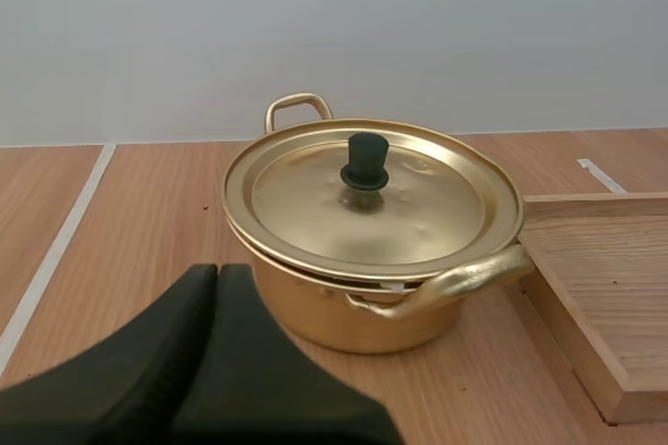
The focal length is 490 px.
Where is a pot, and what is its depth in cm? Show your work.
Location: (371, 222)
Edges: (224, 191), (513, 279)
Apparent size = sqrt((513 - 224)^2 + (279 - 191)^2) = 302 px
Physical size ≈ 15.7 cm
Depth = focal length * physical size / apparent size = 490 * 15.7 / 302 = 25.5 cm
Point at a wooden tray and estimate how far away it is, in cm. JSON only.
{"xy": [596, 246], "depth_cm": 33.1}
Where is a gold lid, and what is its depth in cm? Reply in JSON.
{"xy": [447, 208], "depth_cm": 26.7}
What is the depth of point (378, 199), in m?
0.269
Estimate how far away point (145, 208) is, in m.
0.398
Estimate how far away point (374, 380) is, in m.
0.257
